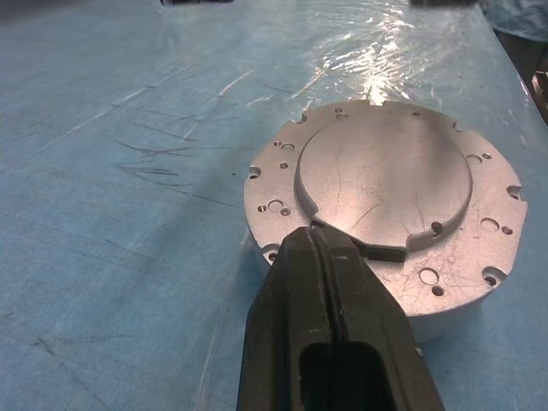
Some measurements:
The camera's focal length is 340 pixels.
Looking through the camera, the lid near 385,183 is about 12 cm away.
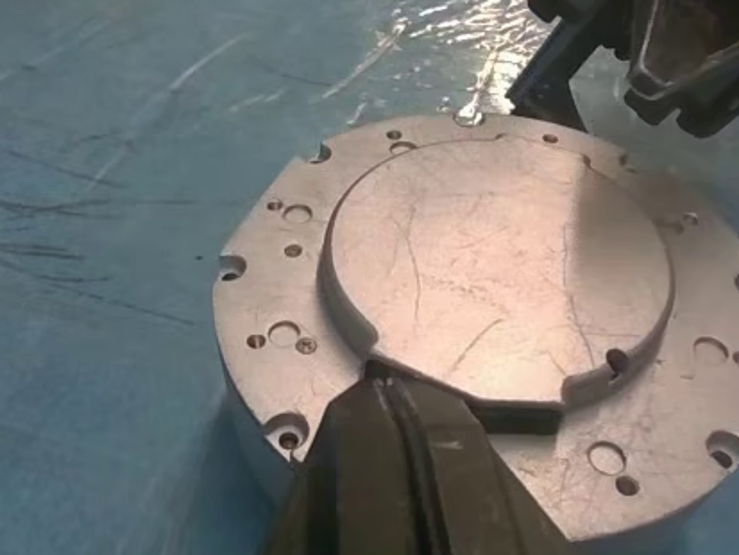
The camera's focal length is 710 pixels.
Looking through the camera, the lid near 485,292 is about 12 cm away.
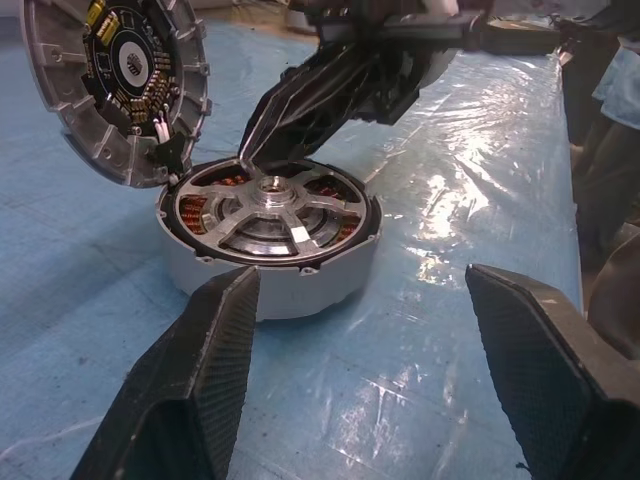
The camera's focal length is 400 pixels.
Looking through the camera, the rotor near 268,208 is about 16 cm away.
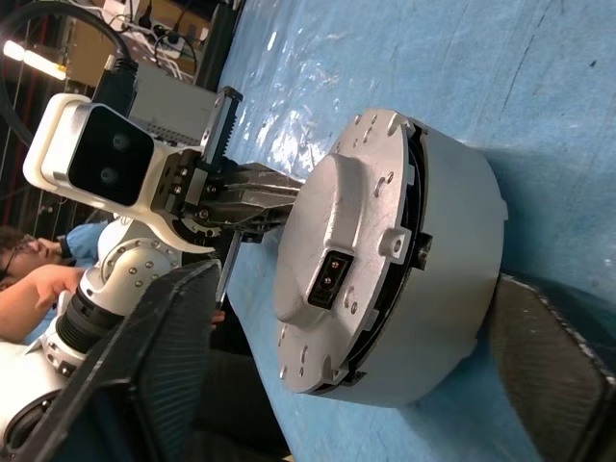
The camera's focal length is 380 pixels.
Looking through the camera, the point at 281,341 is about 12 cm away.
